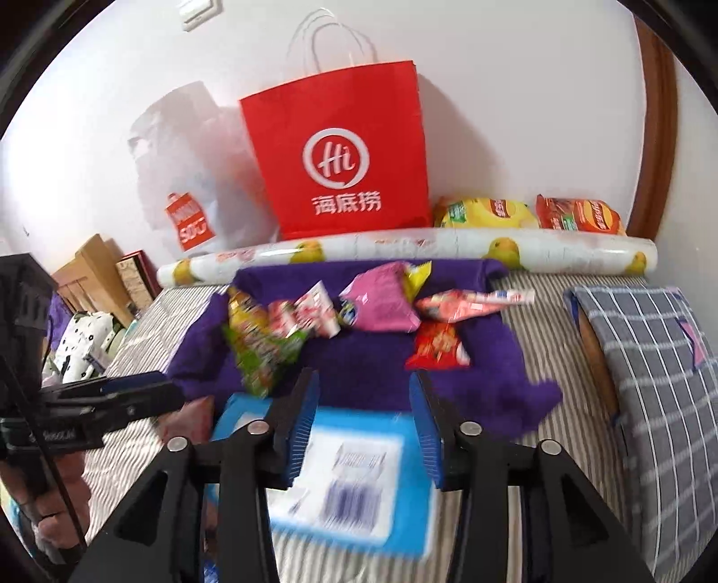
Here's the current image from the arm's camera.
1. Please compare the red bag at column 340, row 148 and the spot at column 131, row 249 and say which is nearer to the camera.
the red bag at column 340, row 148
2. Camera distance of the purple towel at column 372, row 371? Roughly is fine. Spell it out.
twenty-five centimetres
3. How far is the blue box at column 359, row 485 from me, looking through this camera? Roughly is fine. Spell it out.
thirteen centimetres
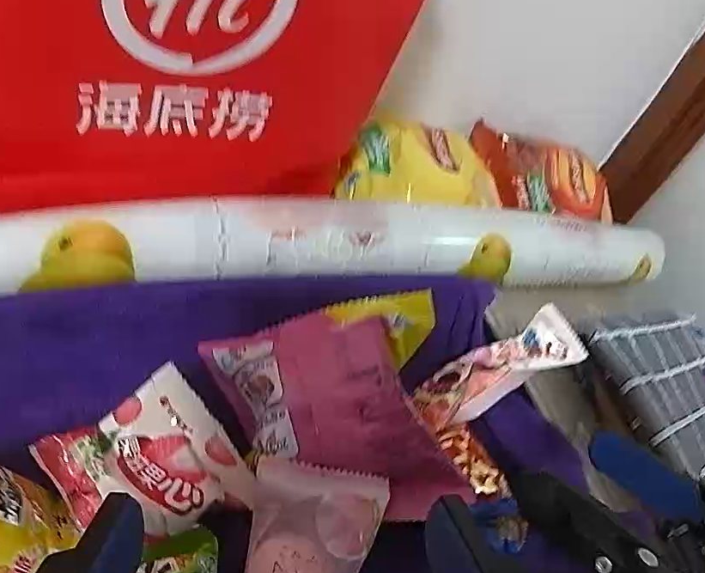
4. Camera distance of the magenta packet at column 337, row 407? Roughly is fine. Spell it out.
twenty centimetres
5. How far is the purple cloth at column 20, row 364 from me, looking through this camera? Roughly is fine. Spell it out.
nineteen centimetres
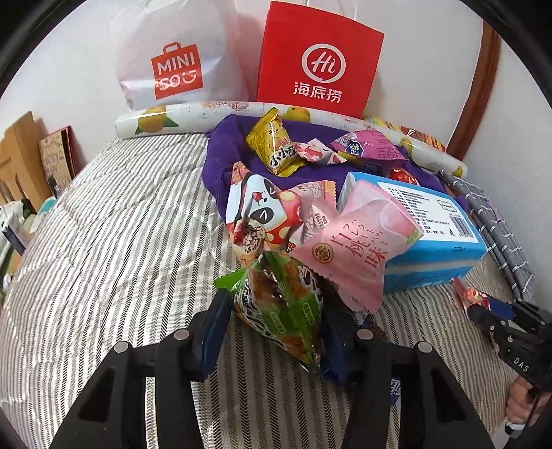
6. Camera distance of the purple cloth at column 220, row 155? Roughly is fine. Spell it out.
nineteen centimetres
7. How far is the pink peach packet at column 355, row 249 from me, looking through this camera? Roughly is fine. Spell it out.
nine centimetres
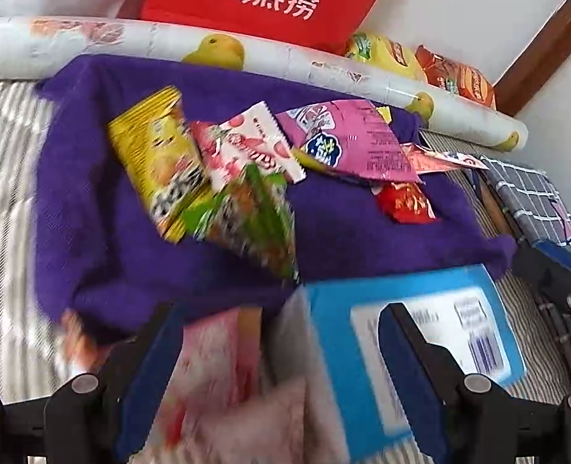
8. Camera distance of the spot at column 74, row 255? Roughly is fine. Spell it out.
fifteen centimetres
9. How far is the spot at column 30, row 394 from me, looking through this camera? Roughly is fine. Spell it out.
fourteen centimetres
